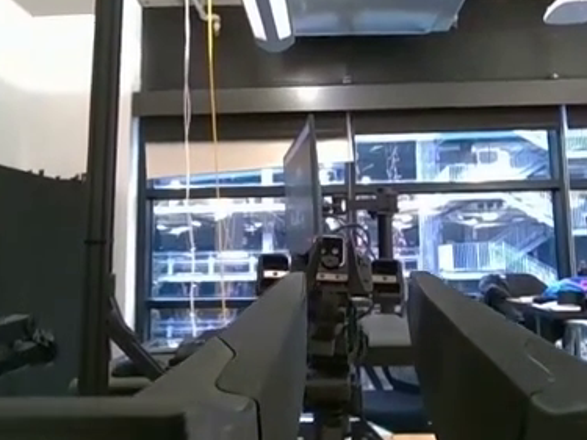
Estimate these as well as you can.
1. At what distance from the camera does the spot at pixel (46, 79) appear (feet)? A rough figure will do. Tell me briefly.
Depth: 12 feet.
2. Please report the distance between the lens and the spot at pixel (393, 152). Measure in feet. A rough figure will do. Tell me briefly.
Looks like 13 feet.
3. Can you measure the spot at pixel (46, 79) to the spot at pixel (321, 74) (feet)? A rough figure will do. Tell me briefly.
Looks like 7 feet.
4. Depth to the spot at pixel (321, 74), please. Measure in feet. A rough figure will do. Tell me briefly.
13 feet, roughly.
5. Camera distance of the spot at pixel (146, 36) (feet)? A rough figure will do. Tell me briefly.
Somewhere near 14 feet.
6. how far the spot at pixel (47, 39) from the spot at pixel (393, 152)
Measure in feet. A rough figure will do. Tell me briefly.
roughly 9 feet
